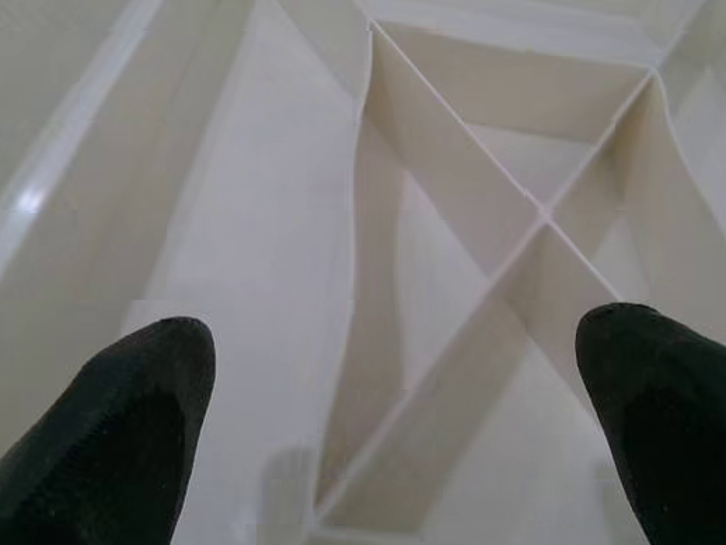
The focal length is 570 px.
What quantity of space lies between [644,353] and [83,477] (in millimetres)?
73

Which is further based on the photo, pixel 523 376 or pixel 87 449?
pixel 523 376

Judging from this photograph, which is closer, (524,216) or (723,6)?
(524,216)

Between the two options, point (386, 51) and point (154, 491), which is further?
point (386, 51)

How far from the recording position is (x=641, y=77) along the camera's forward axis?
18.3 centimetres

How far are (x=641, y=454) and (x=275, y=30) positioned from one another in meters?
0.198

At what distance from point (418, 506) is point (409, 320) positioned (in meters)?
0.048

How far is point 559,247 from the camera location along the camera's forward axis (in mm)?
145

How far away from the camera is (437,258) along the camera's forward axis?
0.170m

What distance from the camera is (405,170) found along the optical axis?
18.8cm

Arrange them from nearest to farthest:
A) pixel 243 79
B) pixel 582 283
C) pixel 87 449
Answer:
pixel 87 449
pixel 582 283
pixel 243 79

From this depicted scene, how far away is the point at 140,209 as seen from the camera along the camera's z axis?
0.158 m

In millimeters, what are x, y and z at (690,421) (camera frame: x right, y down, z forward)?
(39, 18, 69)

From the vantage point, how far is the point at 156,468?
7.3cm

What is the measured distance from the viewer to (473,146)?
164 millimetres

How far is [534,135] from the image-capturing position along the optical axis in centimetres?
20.1

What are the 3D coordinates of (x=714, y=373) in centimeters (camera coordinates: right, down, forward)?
(4.3, 1.2, 7.0)

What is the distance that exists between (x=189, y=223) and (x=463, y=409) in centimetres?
9.2

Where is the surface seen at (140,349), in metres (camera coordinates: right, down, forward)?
(-0.031, 0.011, 0.078)

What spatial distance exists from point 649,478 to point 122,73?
0.148 metres

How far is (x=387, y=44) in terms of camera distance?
0.568ft

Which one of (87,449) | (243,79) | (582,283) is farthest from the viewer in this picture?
(243,79)

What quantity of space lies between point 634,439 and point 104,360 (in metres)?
0.075
